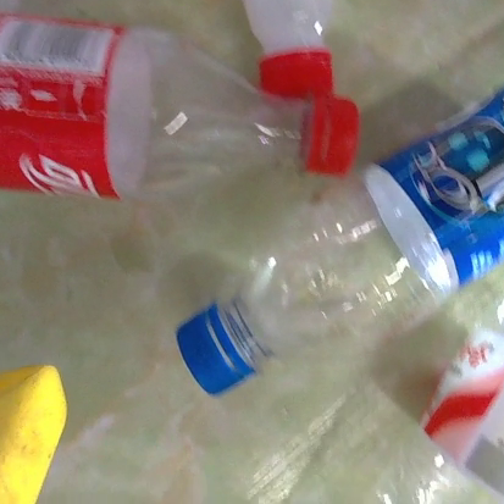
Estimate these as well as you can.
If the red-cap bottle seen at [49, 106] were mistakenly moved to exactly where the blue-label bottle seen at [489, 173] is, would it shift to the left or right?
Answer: right
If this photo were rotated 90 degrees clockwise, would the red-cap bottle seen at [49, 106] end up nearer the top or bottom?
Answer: top
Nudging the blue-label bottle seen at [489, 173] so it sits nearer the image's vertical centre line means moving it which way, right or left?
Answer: left
